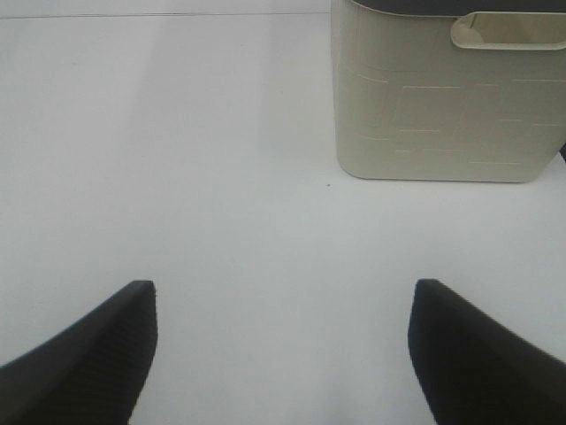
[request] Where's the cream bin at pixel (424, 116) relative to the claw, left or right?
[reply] right
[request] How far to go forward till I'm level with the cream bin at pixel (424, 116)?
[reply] ~284 millimeters
